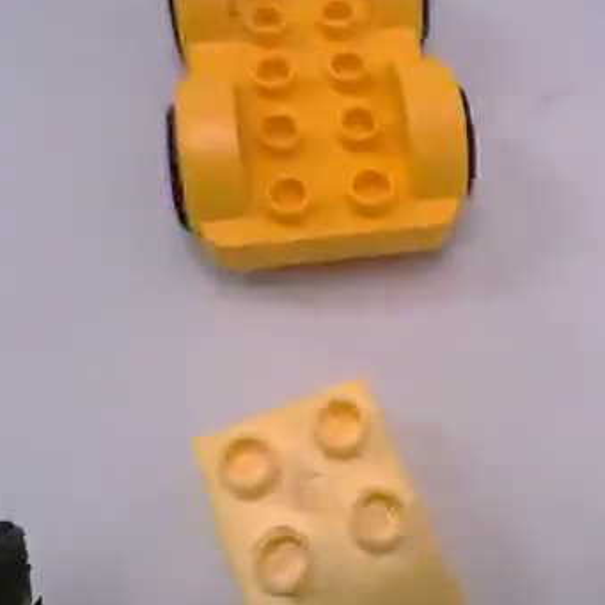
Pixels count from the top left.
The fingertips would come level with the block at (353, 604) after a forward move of 6 millimetres.
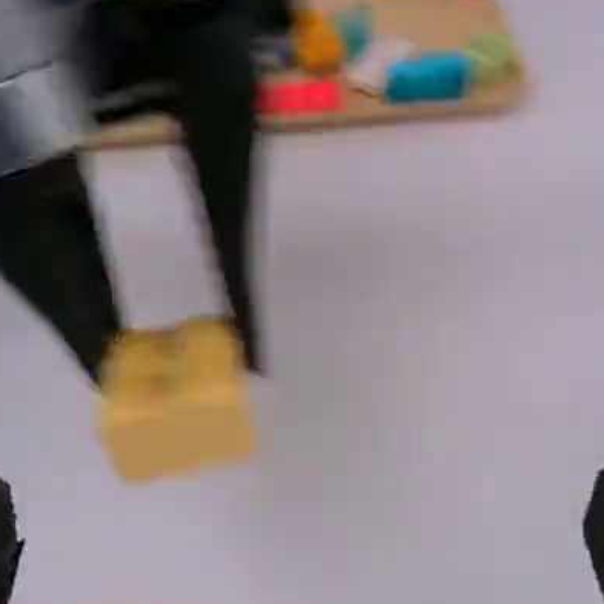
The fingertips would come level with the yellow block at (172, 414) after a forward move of 37 millimetres.
